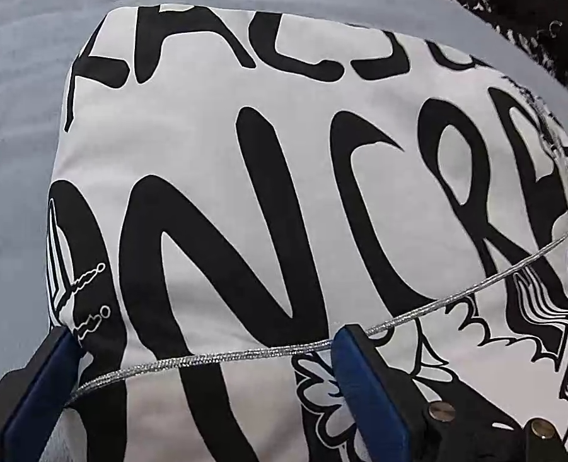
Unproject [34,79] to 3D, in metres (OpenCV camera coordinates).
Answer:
(-0.219, -0.138, 0.275)

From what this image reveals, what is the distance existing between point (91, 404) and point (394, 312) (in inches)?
4.97

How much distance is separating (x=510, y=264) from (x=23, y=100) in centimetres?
37.5

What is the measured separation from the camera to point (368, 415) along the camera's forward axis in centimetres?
9.4

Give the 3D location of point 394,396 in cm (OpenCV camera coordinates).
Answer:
(2.9, 4.0, 8.7)

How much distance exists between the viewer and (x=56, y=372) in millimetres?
88

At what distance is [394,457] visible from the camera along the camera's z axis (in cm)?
7.5

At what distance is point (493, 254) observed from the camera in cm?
19.3

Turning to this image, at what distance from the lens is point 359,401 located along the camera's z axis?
100 mm

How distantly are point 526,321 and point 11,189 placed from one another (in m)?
0.32

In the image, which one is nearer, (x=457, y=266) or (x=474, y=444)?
(x=474, y=444)

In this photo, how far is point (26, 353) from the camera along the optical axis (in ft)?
0.51

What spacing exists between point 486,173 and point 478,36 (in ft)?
1.12

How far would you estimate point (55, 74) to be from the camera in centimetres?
28.2

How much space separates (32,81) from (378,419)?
0.36 meters

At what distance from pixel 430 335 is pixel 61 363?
0.486 ft

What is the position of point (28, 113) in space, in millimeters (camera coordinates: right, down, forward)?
(-200, -95, 248)

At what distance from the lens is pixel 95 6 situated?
1.224ft

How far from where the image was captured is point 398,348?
0.16m
